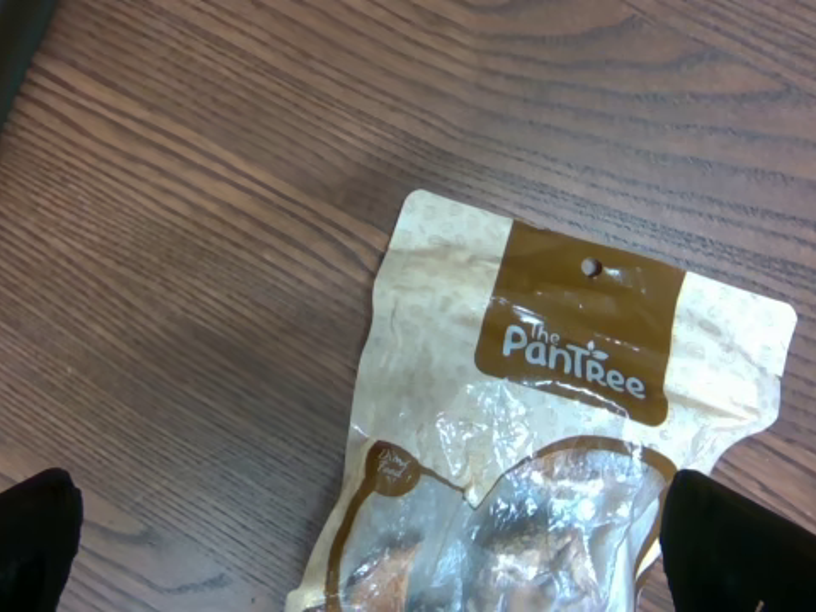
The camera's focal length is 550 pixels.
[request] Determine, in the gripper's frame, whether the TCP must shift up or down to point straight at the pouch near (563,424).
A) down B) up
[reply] A
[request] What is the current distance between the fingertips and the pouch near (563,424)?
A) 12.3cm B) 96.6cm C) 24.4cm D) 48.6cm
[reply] A
